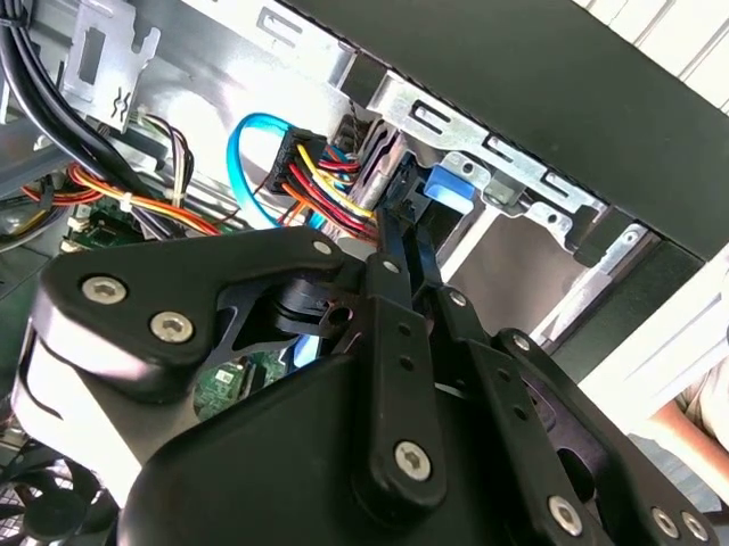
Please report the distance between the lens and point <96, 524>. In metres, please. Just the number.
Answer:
0.320
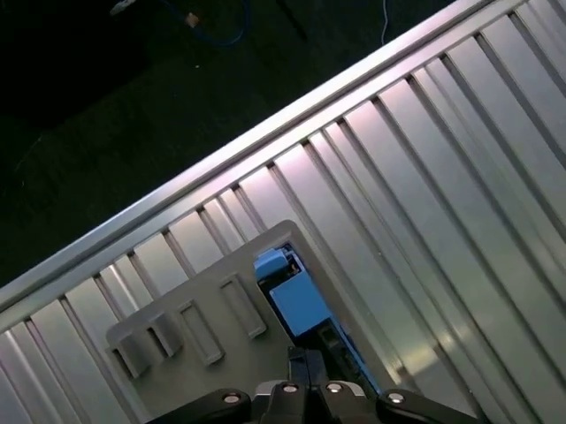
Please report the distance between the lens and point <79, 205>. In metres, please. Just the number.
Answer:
1.159
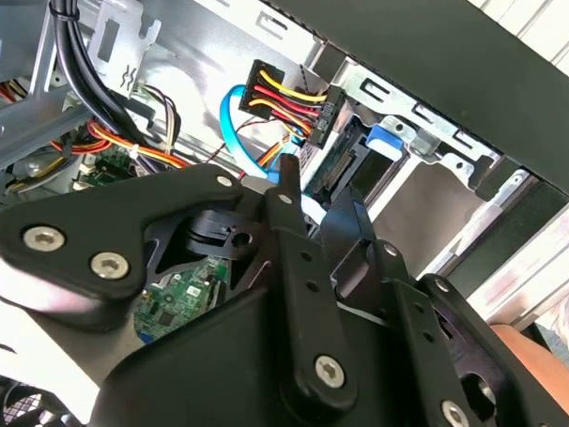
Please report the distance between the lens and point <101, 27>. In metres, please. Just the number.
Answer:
0.239
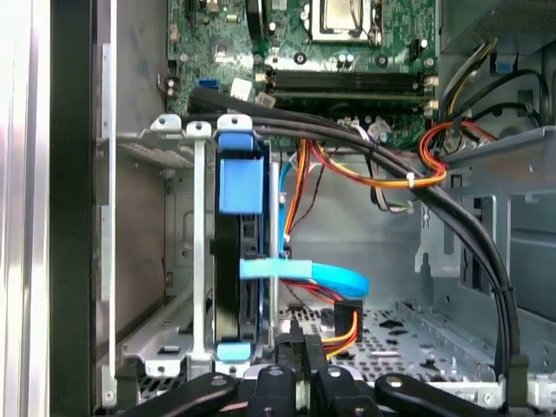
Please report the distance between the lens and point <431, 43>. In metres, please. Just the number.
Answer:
0.318
